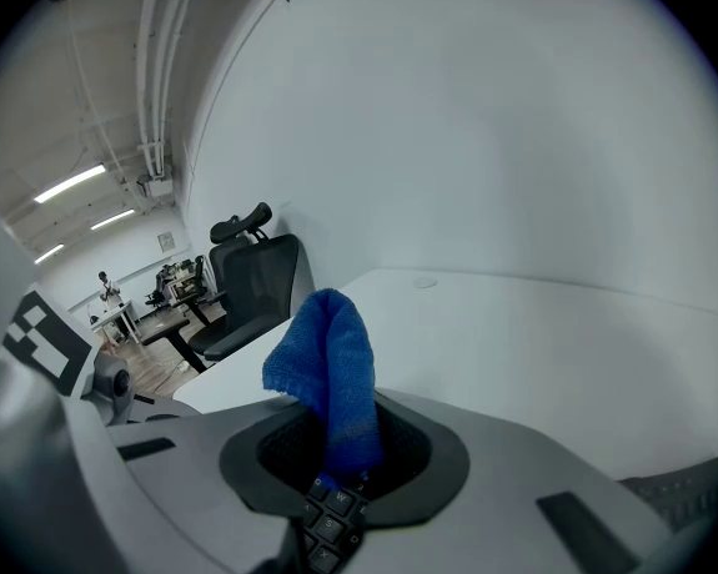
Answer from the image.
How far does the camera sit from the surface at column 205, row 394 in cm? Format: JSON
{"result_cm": 20.7}
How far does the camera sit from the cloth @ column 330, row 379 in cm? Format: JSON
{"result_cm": 8.6}
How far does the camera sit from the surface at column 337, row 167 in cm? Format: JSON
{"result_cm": 56.0}
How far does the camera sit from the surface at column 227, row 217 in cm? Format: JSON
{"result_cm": 135.0}
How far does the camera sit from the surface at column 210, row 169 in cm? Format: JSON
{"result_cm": 127.8}
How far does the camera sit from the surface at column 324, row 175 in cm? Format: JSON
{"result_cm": 60.6}
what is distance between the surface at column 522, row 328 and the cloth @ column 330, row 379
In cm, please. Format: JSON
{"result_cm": 28.3}
